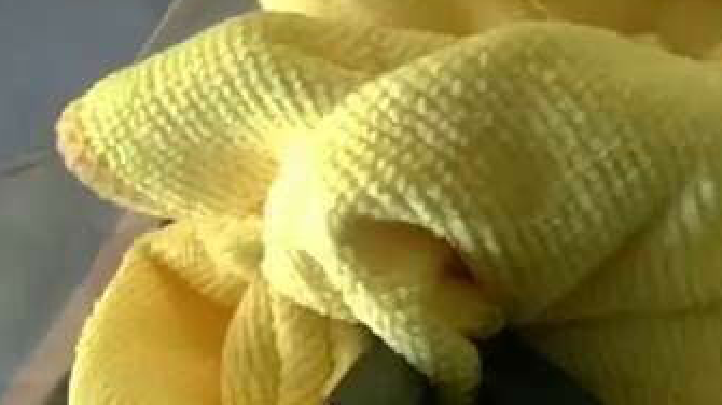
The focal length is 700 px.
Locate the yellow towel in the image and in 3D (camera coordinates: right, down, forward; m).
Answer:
(408,302), at (0.006, 0.013, 0.087)

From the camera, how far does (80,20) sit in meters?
1.341

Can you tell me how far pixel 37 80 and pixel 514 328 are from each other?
1.400m

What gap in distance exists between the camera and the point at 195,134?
10.9cm

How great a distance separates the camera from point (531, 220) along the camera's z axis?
0.088 m

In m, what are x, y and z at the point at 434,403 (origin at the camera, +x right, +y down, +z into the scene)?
(0.009, 0.024, 0.082)

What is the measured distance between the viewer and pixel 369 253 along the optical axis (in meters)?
0.088

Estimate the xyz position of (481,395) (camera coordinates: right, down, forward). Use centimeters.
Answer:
(1.4, 2.2, 7.9)

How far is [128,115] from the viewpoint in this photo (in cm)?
11.1

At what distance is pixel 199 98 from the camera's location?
0.350ft

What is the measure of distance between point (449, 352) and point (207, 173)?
5.0 centimetres

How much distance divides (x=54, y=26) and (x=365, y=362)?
1436 mm

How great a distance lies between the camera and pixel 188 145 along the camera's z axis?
110 mm

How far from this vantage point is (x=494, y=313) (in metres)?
0.093
